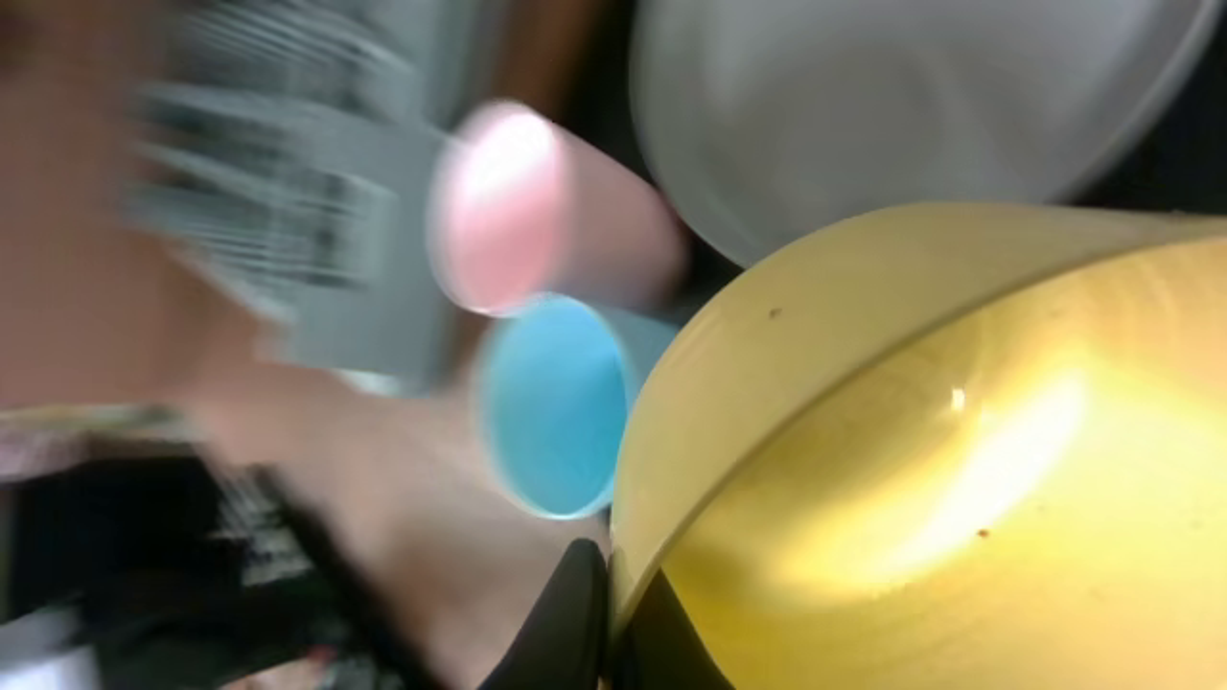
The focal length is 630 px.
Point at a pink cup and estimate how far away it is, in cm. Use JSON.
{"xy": [505, 259], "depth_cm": 27.2}
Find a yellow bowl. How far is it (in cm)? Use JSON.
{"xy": [923, 495], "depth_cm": 13.0}
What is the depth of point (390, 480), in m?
0.470
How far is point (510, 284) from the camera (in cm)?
26.4
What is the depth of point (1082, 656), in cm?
11.3
